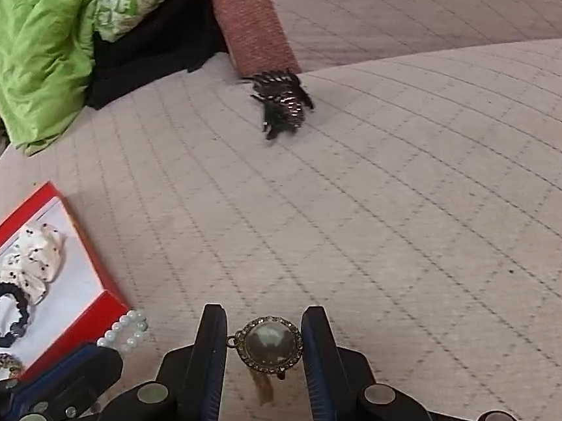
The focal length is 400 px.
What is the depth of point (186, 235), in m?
0.325
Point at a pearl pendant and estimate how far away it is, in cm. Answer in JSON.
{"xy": [269, 344], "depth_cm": 12.1}
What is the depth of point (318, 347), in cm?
9.9
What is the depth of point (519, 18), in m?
0.349
